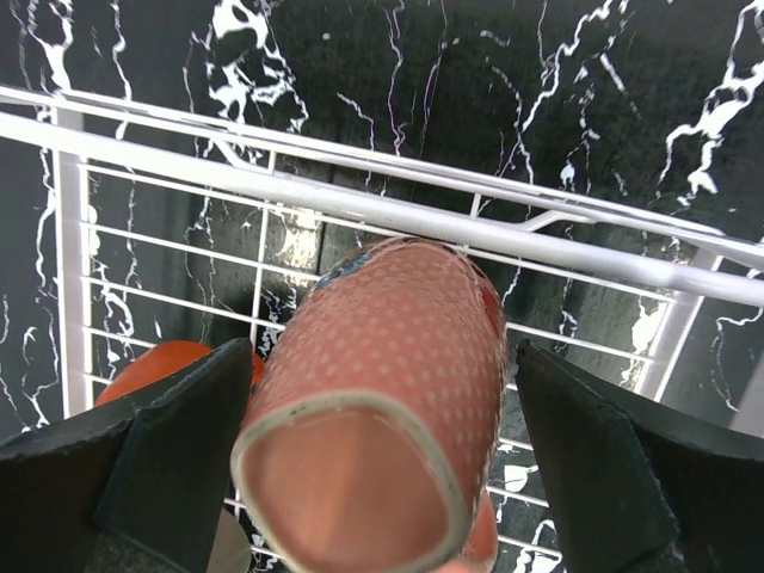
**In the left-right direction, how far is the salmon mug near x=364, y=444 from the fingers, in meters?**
Left 0.003 m

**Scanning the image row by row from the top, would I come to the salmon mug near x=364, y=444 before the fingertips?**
No

